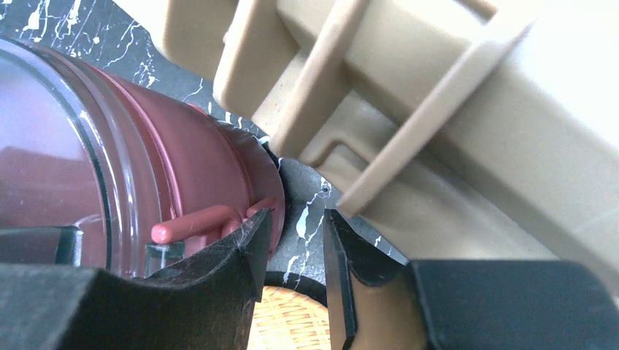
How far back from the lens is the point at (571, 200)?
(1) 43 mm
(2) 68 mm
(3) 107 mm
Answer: 1
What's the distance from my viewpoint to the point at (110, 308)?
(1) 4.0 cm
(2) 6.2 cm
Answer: 1
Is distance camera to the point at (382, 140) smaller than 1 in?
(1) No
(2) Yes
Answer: 1
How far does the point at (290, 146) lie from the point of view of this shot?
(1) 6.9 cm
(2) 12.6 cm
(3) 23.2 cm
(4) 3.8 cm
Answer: 1
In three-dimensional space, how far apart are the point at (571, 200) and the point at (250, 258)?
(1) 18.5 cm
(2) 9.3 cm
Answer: 2
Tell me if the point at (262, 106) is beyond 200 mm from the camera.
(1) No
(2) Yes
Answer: 1
